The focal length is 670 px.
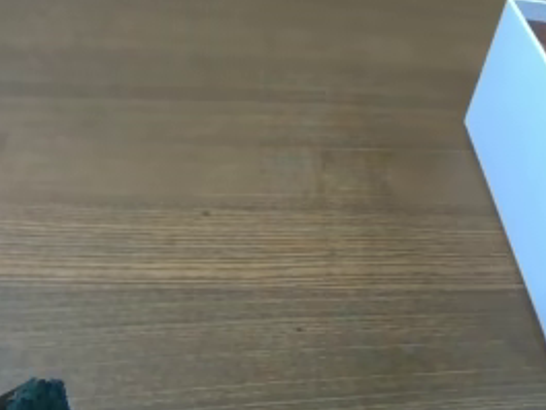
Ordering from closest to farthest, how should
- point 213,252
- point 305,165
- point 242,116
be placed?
point 213,252, point 305,165, point 242,116

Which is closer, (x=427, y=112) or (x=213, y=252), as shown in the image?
(x=213, y=252)

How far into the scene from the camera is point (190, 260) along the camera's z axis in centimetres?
31.6

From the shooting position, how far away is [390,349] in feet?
0.949

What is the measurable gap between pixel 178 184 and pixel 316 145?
8.4cm

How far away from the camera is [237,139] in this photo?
38.4 centimetres

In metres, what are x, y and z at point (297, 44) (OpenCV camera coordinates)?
(0.018, -0.113, 0.470)

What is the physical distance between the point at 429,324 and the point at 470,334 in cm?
1.9

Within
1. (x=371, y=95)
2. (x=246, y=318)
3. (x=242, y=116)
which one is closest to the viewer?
(x=246, y=318)

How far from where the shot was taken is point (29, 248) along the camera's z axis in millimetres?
314

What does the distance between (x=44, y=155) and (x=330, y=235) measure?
0.489 ft

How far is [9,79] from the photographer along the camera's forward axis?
0.404 m

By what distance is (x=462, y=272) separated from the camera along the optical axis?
32.5 centimetres

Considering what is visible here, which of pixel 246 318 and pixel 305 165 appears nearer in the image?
pixel 246 318

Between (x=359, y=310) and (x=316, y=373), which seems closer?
(x=316, y=373)

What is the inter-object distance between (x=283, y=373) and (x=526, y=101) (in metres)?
0.180

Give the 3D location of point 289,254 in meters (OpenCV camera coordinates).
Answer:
(0.009, 0.023, 0.325)

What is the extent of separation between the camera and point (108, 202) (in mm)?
340

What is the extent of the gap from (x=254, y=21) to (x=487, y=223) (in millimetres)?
232

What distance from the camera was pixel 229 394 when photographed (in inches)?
10.59

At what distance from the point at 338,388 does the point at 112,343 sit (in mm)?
92

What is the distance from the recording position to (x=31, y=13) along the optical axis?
45.7 cm

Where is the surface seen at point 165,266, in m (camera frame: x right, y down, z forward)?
(-0.046, 0.027, 0.313)
